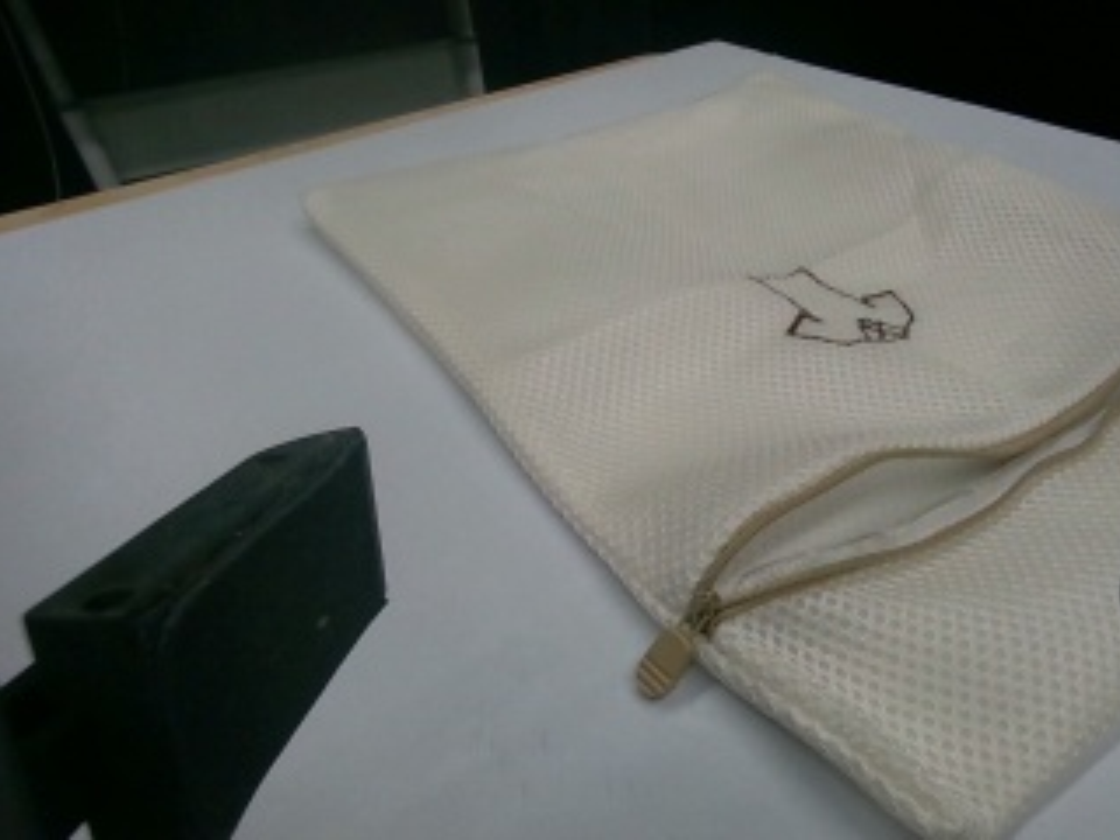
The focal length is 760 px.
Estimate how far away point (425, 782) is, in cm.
16.4
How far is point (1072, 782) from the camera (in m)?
0.168
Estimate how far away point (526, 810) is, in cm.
16.0
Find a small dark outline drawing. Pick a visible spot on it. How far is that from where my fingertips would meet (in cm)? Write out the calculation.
Where the fingertips would meet: pixel (740, 471), depth ≈ 11.4 cm
Small dark outline drawing: pixel (841, 309), depth ≈ 29.8 cm
Forward = object depth - fingertip depth = 29.8 - 11.4 = 18.4 cm
Right of the fingertips ≈ 5.5 cm
Down from the fingertips ≈ -5.1 cm
Distance = √(forward² + right² + down²) = √(18.4² + 5.5² + (-5.1)²) = 19.9 cm
